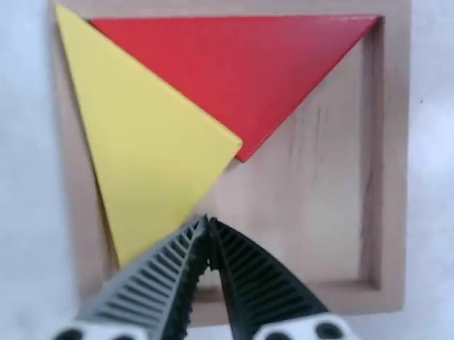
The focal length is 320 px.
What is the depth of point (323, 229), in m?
0.127
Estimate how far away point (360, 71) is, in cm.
12.1
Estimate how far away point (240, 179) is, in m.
0.122
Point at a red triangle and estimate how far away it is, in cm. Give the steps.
Location: (241, 71)
Endpoints: (235, 17), (237, 159)
Span in pixels = sqrt((237 - 235)**2 + (159 - 17)**2) = 142 px
True span ~ 4.9 cm
Depth = focal length * true span / span in pixels = 320 * 4.9 / 142 = 11.0 cm
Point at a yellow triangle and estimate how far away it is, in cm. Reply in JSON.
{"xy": [150, 149], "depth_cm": 11.2}
